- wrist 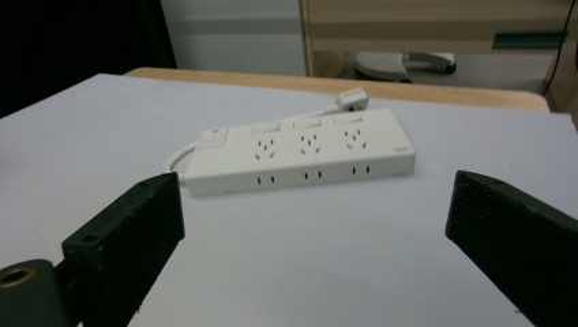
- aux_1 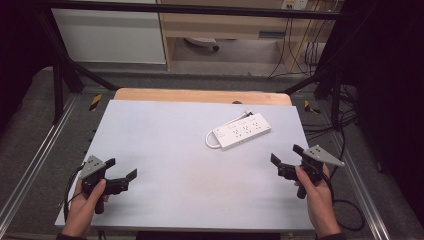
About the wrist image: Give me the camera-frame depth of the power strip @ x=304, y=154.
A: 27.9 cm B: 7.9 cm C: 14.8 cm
A
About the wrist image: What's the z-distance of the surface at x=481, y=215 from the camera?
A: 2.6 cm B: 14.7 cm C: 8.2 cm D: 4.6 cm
C
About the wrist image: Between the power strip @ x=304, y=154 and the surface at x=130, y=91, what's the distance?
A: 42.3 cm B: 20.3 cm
A
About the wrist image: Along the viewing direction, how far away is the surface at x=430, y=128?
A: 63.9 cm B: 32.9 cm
B
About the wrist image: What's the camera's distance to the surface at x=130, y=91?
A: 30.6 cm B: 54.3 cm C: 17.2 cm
B
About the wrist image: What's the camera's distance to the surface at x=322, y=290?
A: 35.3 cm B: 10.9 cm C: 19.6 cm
C
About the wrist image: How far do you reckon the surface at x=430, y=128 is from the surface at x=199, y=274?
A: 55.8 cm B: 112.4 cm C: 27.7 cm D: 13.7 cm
C
